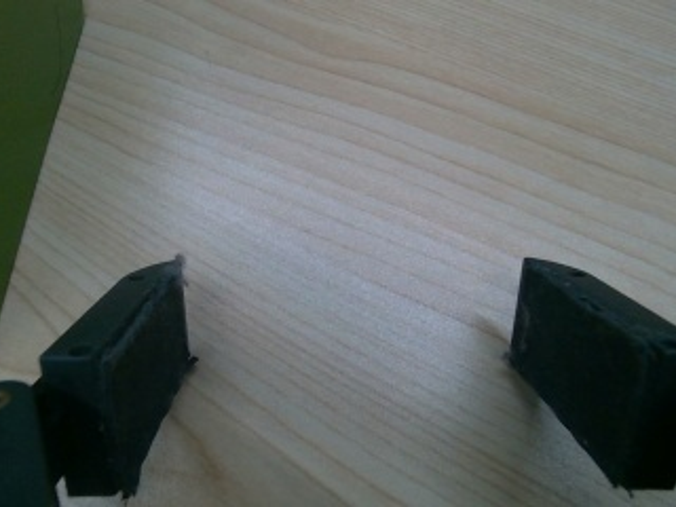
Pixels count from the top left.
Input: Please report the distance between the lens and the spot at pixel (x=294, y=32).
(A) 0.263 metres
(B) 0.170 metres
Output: B
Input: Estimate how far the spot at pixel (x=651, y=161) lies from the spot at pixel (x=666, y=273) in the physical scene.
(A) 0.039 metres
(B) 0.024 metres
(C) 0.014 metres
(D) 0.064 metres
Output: A
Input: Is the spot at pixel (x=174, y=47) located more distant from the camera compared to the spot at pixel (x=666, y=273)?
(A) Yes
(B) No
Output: A
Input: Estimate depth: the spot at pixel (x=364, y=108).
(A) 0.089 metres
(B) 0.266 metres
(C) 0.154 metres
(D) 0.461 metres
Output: C
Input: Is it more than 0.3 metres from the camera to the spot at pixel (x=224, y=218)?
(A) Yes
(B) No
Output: B
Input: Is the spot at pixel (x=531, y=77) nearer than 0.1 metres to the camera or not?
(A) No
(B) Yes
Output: A
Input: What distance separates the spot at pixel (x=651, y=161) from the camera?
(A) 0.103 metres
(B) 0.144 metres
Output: B
